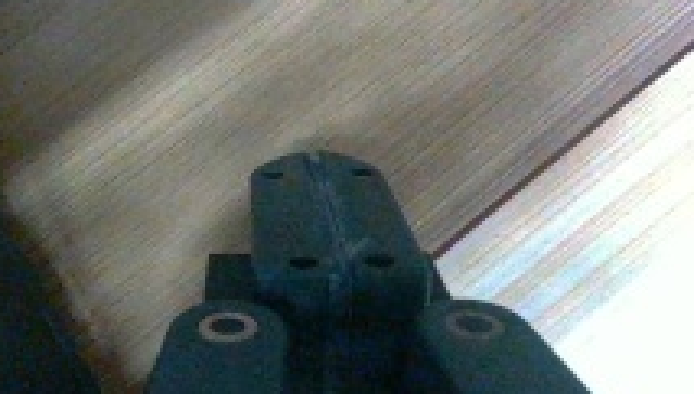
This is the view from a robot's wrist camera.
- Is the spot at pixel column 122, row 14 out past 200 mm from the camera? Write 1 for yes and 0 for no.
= 0
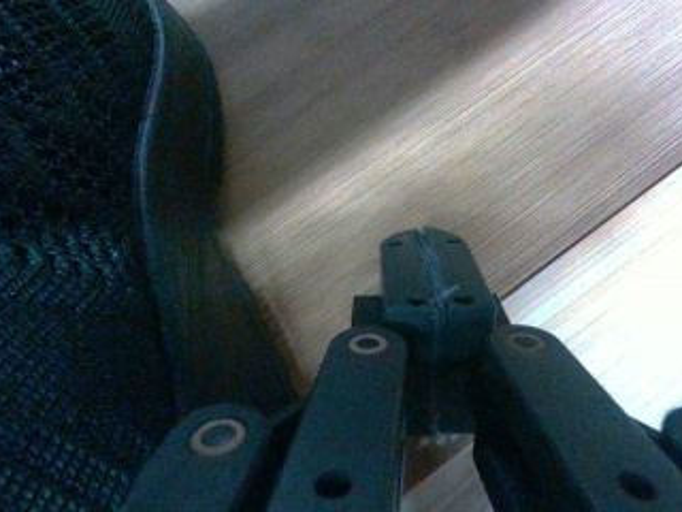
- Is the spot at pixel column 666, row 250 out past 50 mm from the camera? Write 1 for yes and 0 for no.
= 1
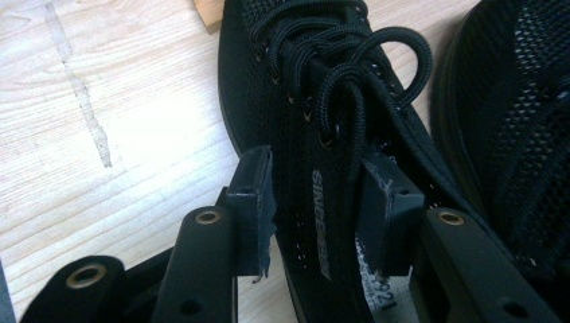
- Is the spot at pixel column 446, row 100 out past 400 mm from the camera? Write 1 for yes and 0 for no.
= 0
